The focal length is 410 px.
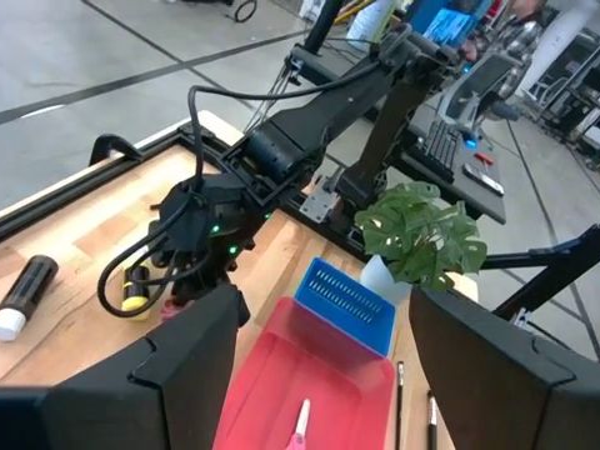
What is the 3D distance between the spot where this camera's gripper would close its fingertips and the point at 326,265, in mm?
537

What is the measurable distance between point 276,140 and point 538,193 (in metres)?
4.815

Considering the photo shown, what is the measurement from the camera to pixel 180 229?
38.7cm

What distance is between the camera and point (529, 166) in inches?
200.76

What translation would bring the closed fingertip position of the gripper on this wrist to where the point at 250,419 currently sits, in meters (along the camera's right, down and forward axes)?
(-0.066, 0.209, 0.363)

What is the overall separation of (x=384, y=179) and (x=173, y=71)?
273.7cm

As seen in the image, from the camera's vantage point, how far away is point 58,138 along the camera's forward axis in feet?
6.408

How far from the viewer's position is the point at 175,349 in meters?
0.068

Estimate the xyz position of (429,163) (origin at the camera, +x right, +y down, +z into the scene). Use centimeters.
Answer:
(35.9, -17.2, 113.6)

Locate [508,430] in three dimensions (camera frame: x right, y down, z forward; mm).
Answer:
(35, 35, 68)

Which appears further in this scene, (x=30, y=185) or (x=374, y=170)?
(x=30, y=185)

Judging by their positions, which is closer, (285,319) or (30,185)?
(285,319)

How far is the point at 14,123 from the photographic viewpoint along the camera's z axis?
6.198 ft

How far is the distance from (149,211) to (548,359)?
2.108 feet

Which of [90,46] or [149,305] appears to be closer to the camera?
[149,305]

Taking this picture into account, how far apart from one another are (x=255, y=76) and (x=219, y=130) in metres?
3.010

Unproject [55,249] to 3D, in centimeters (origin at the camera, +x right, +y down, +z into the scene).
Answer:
(-31.8, 3.2, 51.5)

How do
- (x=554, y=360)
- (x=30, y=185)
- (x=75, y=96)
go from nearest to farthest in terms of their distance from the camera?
(x=554, y=360)
(x=30, y=185)
(x=75, y=96)

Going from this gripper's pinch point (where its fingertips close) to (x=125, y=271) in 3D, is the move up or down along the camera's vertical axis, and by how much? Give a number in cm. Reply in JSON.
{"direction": "down", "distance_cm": 4.0}

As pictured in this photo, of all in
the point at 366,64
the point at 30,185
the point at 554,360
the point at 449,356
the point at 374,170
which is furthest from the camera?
the point at 30,185

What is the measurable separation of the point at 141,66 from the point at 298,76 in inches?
82.13

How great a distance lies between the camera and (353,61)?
4.297 feet

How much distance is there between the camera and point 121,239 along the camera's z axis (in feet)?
1.894

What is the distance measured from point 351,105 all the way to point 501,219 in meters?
0.881

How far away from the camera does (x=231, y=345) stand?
9.8cm

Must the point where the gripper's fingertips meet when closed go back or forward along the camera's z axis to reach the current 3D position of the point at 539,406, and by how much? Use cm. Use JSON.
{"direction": "back", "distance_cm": 4.9}

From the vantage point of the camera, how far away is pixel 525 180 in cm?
459.6
